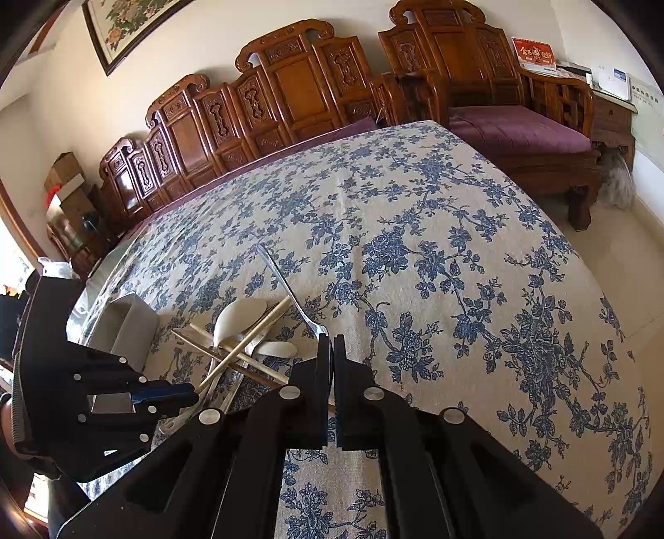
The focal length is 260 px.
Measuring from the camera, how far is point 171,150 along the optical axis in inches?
46.62

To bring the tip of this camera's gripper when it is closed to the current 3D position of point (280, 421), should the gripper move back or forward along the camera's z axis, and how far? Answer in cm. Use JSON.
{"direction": "back", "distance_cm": 6.3}

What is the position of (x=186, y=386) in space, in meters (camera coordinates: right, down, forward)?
(-0.127, 0.094, 0.185)

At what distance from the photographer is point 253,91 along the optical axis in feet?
3.255

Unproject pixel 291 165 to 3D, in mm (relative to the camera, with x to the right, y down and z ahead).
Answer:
(-89, -261, 539)

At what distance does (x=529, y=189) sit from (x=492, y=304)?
2.425 feet

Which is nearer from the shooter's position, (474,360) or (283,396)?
(283,396)

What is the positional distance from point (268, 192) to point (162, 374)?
37.3 centimetres

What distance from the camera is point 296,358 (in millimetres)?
204

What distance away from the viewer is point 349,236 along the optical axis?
0.945 feet

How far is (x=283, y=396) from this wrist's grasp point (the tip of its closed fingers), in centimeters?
5.5

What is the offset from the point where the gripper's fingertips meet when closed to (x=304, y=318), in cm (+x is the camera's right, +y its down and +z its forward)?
(-2.5, -0.2, 10.1)

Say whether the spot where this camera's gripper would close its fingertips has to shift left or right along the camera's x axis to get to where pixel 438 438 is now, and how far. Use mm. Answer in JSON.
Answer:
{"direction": "right", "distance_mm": 32}

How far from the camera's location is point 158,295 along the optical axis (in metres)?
0.361

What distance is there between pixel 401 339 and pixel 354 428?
125mm

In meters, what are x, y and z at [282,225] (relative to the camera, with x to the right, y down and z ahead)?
(-0.068, -0.078, 0.356)

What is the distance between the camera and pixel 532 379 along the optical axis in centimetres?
12.3

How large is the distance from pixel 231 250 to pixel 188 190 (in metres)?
1.304

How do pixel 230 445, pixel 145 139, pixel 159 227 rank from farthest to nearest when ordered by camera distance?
1. pixel 145 139
2. pixel 159 227
3. pixel 230 445

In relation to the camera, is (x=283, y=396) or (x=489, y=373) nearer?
(x=283, y=396)

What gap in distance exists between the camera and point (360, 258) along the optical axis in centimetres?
25.8

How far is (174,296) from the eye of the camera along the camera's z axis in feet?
1.111

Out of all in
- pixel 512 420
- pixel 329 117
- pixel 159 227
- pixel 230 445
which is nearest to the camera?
pixel 230 445

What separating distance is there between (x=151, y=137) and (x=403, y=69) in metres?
1.501

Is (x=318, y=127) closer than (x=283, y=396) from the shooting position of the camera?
No

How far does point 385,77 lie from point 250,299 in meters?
0.680

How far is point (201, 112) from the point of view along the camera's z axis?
1055 mm
